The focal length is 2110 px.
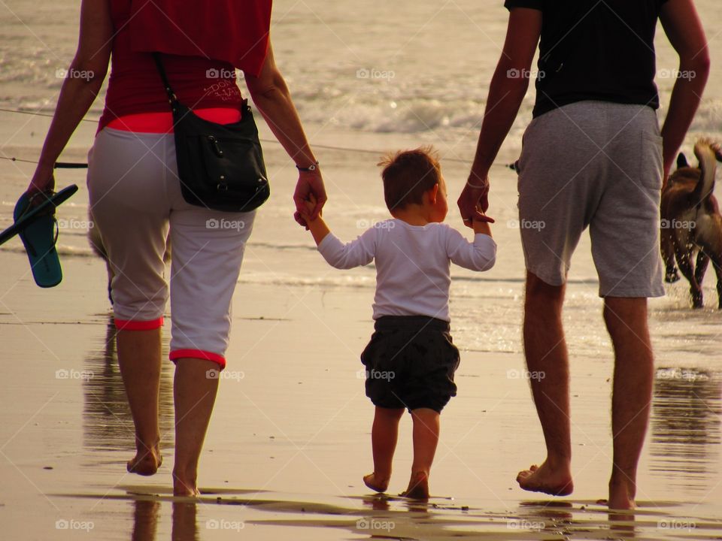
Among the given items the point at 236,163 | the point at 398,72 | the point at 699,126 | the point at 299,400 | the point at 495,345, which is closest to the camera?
the point at 236,163

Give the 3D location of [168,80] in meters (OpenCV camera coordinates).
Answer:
(-0.50, -0.50, 5.54)

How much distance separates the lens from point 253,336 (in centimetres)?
1213

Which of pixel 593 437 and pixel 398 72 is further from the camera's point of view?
pixel 398 72

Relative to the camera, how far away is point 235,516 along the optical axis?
16.2 feet

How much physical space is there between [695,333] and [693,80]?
8.00 metres

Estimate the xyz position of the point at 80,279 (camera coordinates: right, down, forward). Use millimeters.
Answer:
(-2214, 68, 16672)

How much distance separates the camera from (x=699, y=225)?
1775 cm

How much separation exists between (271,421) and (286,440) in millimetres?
615

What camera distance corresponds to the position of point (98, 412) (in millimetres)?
8047

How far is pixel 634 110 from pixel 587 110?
14cm

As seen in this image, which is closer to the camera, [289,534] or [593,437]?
[289,534]

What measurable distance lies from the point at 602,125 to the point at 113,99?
1459 mm

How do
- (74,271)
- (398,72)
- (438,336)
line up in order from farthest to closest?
1. (398,72)
2. (74,271)
3. (438,336)

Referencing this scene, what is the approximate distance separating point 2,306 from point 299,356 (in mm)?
3053

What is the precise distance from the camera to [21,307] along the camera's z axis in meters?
13.4

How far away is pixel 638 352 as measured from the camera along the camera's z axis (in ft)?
20.3

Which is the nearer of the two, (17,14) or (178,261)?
(178,261)

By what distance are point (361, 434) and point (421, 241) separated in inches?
40.9

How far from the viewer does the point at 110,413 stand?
805 cm

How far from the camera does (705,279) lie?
65.4ft

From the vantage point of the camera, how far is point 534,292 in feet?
21.6

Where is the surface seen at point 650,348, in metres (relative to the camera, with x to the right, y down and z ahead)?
(0.86, 0.23, 6.23)
